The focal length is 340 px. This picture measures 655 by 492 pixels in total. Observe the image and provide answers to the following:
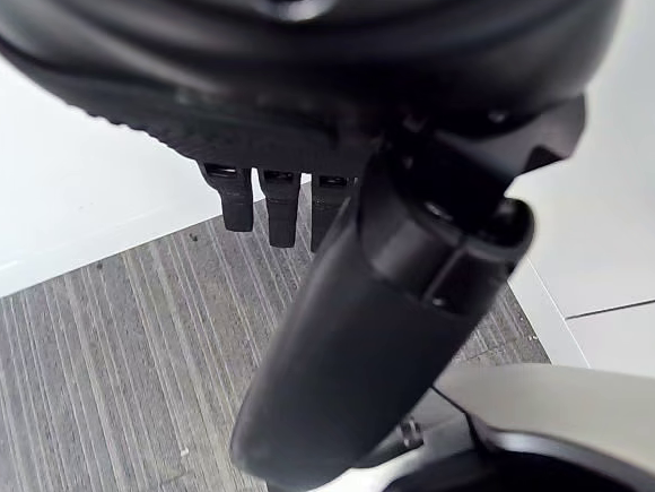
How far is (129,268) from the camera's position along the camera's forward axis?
63.5 centimetres

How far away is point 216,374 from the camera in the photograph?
0.586 m

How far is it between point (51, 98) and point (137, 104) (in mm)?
482

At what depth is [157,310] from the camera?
0.614 metres

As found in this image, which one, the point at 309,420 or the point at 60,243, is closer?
the point at 309,420

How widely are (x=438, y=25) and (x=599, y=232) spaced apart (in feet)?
1.510

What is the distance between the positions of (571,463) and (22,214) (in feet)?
2.247

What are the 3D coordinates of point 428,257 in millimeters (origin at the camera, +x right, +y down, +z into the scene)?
(15, 2, 50)

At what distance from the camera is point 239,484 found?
0.548 m

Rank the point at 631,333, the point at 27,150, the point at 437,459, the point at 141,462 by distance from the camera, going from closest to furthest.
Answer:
the point at 437,459 < the point at 631,333 < the point at 27,150 < the point at 141,462

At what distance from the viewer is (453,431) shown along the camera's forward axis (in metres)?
0.060

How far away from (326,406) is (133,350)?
2.128ft

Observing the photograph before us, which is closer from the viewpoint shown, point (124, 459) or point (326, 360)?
point (326, 360)

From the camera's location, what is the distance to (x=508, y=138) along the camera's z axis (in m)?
0.050

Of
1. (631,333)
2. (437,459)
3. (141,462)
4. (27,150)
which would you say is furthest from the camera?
(141,462)

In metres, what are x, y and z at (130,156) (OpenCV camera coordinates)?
(-0.279, -0.126, 0.501)

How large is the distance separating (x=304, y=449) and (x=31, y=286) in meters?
0.782

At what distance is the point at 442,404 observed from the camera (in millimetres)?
66

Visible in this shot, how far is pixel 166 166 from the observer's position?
534mm

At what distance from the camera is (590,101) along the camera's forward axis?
331 mm

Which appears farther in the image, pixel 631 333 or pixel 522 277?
pixel 522 277

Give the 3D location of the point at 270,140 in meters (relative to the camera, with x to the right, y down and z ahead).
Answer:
(-0.010, -0.019, 0.061)

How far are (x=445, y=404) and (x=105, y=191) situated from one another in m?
0.607
